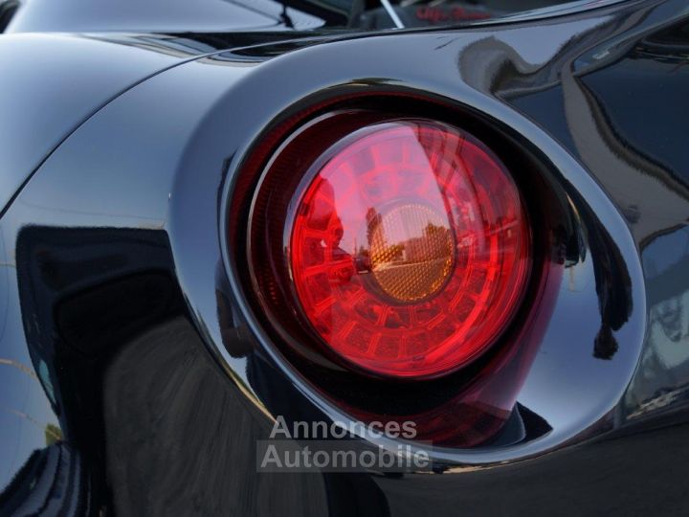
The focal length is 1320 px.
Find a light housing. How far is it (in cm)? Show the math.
Pixel: (389, 245)
Opposite edges: (252, 203), (525, 289)
Apparent size = √((525 - 252)² + (289 - 203)²) = 286 px
True size ≈ 13.0 cm
Depth = focal length · true size / apparent size = 1320 · 13.0 / 286 = 60.0 cm
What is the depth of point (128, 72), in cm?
63.1
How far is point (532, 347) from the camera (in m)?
0.629
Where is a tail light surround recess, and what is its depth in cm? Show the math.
Pixel: (293, 319)
Opposite edges: (270, 129), (502, 416)
Apparent size = √((502 - 270)² + (416 - 129)²) = 369 px
True size ≈ 17.1 cm
Depth = focal length · true size / apparent size = 1320 · 17.1 / 369 = 61.2 cm
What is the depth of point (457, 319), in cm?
61.0
